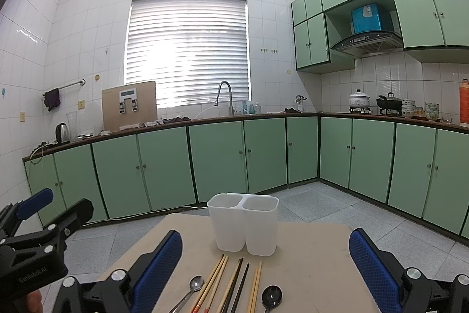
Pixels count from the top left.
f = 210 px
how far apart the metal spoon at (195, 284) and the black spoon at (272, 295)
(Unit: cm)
15.1cm
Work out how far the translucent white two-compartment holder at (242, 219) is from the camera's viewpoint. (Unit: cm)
41.9cm
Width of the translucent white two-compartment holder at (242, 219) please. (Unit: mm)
144mm
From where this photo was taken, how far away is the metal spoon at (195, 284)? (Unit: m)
0.344m
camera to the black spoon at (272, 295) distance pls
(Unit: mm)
313mm
